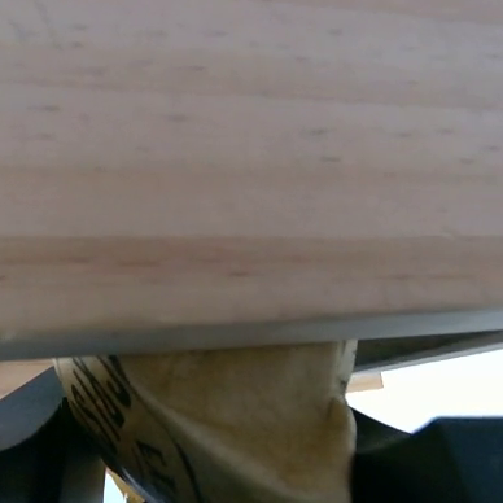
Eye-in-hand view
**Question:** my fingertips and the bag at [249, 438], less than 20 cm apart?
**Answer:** Yep.

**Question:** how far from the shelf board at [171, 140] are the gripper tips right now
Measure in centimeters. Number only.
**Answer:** 11

